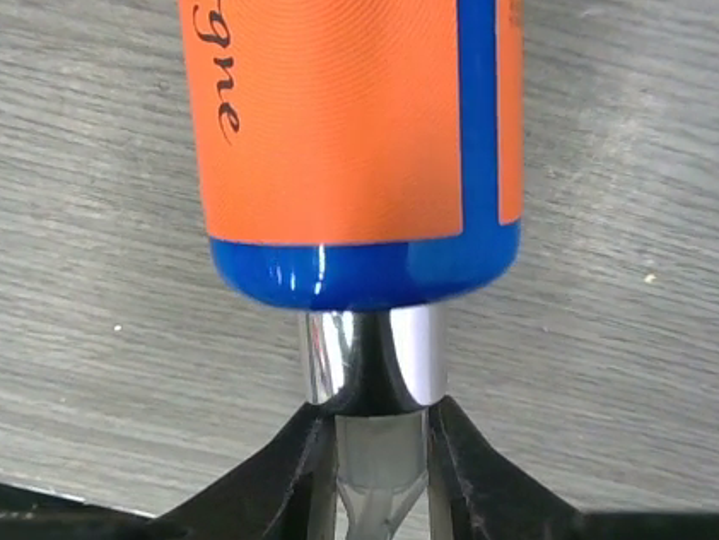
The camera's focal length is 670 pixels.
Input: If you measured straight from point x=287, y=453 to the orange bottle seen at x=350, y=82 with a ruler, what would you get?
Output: roughly 57 millimetres
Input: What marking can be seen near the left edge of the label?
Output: Dark, cursive-style lettering ending in "gne" runs sideways along it.
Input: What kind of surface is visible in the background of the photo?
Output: A grey wood-grain surface
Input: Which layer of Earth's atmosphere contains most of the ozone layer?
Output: Most of the ozone layer is found in the stratosphere.
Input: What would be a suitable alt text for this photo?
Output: A blue bottle with an orange label and a shiny silver neck, seen above the dark jaws of a gripper.
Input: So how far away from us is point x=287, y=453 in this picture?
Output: roughly 106 millimetres
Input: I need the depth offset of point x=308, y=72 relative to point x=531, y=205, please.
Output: roughly -59 millimetres
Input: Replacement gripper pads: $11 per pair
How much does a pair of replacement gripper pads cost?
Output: A pair of replacement gripper pads costs $11.
